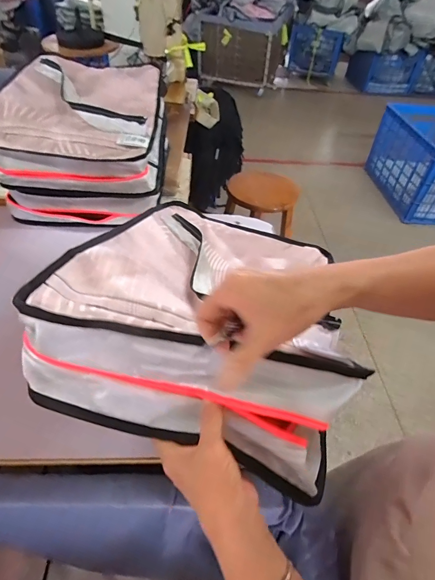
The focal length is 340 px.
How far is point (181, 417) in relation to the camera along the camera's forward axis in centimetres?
34.8

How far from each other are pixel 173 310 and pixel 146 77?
79.0 centimetres

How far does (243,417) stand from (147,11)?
116.5cm

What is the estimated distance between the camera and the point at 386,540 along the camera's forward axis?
0.346 metres

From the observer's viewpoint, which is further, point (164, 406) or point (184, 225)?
point (184, 225)

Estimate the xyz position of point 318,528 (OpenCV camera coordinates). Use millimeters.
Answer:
(130, 306, 454)

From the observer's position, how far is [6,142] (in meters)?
0.678

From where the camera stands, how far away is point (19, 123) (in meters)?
0.704

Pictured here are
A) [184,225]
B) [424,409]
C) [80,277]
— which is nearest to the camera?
[80,277]

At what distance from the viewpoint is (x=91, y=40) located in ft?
4.258

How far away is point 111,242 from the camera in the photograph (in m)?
0.486

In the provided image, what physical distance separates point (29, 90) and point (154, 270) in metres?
0.659

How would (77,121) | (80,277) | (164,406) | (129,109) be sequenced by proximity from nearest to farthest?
(164,406) → (80,277) → (77,121) → (129,109)

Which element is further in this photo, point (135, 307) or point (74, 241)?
point (74, 241)

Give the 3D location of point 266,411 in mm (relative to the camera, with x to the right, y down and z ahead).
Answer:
(44, 109, 312)

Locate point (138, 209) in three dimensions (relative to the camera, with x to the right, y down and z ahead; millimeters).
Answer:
(-188, -192, 797)

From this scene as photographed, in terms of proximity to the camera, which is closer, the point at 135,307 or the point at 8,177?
the point at 135,307

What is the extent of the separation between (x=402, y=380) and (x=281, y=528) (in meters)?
1.200

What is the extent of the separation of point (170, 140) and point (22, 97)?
45.9 centimetres

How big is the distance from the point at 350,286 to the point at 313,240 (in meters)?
1.908

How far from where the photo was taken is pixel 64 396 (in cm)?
36.3

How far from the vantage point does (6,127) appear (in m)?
0.696

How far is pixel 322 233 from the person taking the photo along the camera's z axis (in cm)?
210.2
